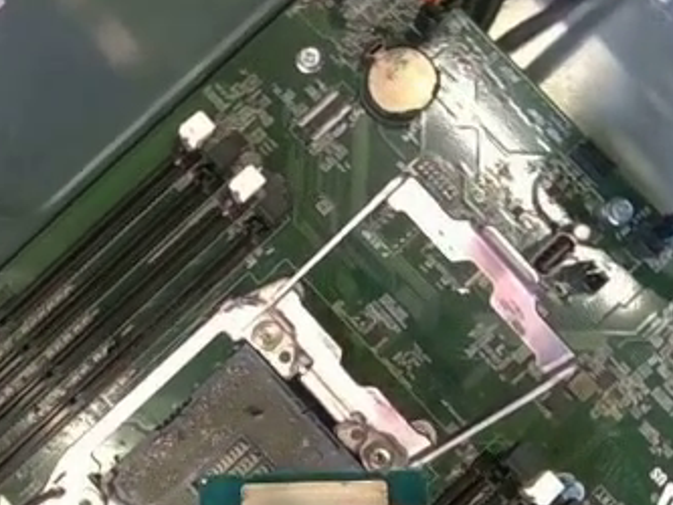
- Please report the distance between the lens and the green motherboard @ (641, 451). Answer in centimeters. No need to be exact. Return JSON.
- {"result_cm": 24}
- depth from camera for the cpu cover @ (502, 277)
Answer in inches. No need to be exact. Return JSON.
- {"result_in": 9}
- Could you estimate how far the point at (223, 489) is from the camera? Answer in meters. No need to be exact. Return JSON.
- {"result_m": 0.15}
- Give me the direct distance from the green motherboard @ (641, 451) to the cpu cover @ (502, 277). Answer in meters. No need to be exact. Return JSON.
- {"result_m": 0.06}
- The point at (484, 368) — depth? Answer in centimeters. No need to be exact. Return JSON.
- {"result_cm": 23}
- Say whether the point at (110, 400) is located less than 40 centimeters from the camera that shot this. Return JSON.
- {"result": true}
